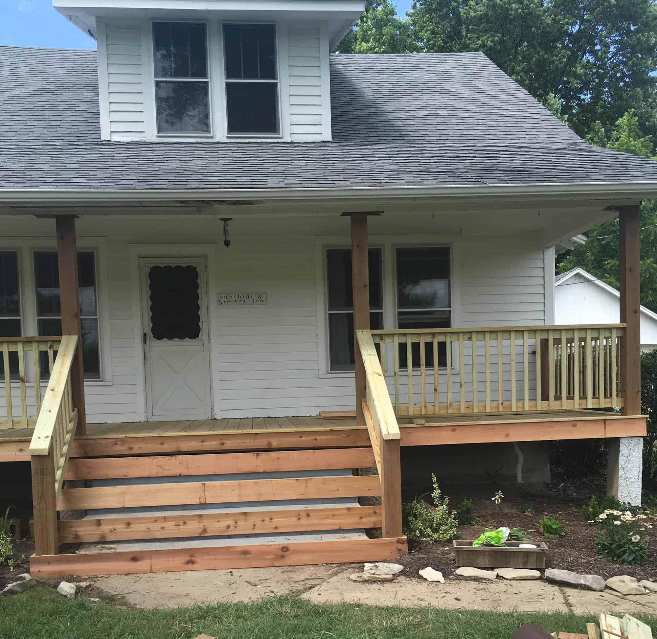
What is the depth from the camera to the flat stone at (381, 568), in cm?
482.8
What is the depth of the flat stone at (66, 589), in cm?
444.5
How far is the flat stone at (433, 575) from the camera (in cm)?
467.6
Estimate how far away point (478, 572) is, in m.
4.74
